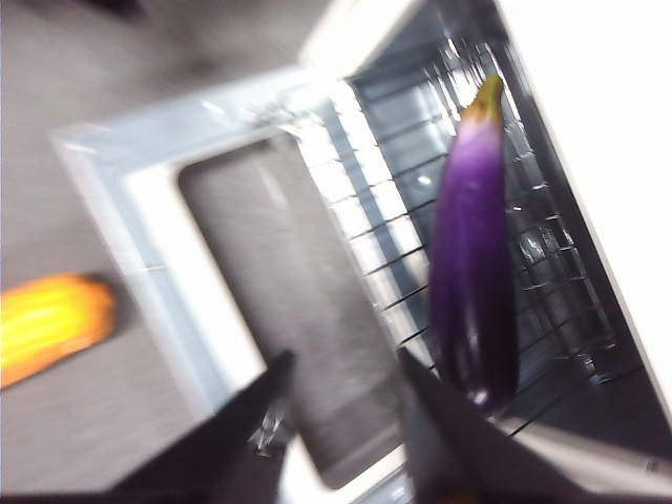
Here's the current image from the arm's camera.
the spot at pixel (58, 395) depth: 27.8 cm.
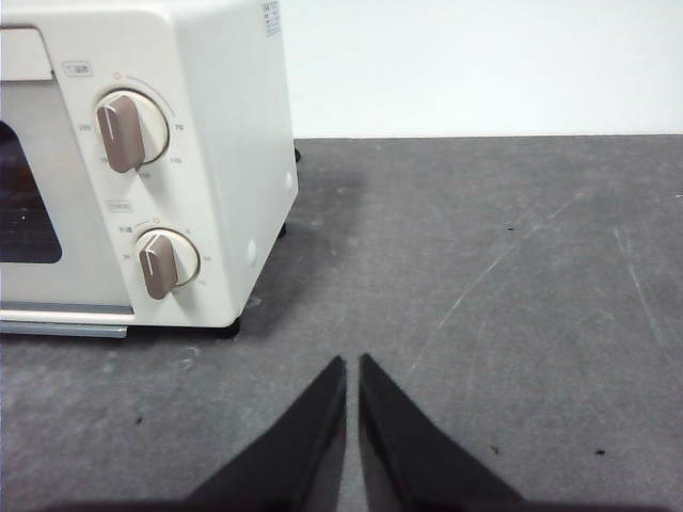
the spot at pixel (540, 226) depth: 45.5 cm.
